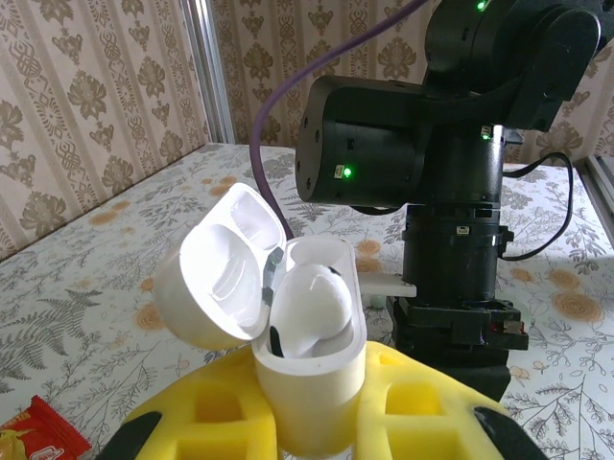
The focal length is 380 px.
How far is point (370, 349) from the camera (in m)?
0.082
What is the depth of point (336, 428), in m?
0.068
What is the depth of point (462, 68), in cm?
19.9
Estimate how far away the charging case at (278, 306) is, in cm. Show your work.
True size ≈ 4.3 cm
Opposite edges: (198, 223), (359, 390)
Size in the image = √((359 − 198)² + (390 − 223)²) = 232 px
Depth = focal length × true size / size in the image = 380 × 4.3 / 232 = 7.0 cm
